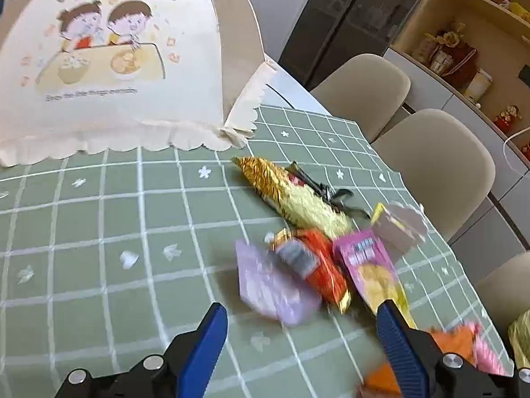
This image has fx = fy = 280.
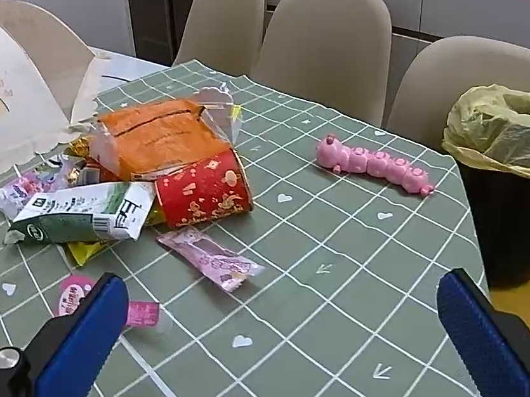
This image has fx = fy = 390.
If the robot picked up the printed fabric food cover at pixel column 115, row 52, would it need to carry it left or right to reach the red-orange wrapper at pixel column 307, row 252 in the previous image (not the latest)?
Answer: right
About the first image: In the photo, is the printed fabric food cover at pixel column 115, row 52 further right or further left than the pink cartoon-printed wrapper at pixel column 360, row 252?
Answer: left
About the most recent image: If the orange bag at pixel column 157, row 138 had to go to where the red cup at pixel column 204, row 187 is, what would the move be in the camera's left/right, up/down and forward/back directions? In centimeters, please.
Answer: right: 6.2 centimeters, then down: 5.0 centimeters, then back: 4.9 centimeters
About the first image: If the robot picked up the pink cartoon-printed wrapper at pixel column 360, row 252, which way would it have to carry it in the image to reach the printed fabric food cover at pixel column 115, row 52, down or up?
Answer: up
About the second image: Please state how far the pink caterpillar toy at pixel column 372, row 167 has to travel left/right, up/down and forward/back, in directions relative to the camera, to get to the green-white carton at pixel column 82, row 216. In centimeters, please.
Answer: left: 28.2 centimeters, then down: 4.4 centimeters, then back: 12.3 centimeters
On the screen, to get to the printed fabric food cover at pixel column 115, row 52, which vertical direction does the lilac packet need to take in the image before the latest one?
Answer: up
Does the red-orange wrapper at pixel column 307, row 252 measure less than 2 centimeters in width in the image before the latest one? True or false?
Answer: false
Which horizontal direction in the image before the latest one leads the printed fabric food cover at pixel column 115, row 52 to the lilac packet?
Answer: right
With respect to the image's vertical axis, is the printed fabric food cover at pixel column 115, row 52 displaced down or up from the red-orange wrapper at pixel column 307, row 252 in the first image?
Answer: up
